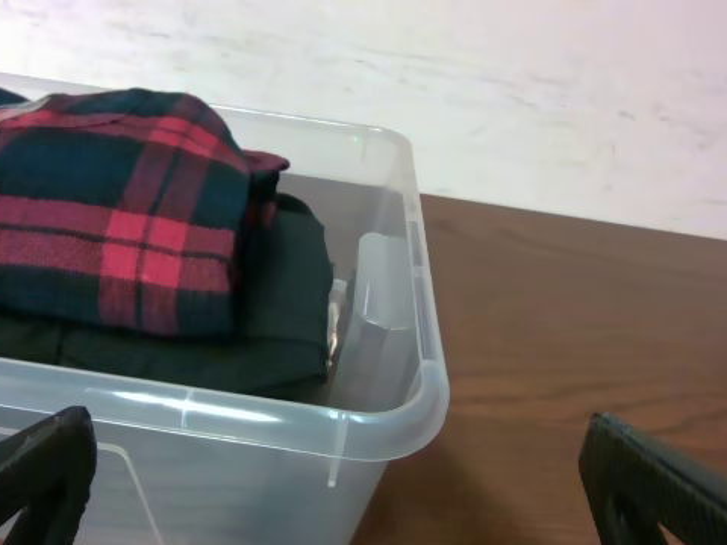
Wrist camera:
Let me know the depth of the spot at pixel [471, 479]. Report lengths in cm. The depth is 28 cm.
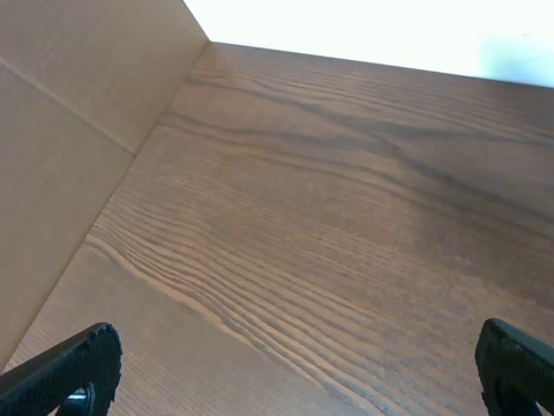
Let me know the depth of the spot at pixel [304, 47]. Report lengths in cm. The depth is 50 cm.
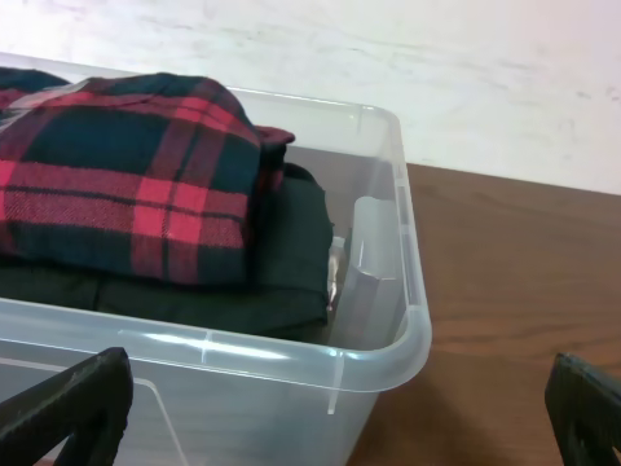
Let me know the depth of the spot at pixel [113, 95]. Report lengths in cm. The depth is 25 cm.
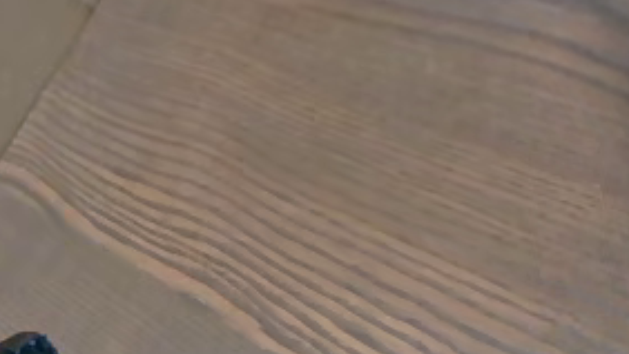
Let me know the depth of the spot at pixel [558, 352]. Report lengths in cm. The depth is 34 cm.
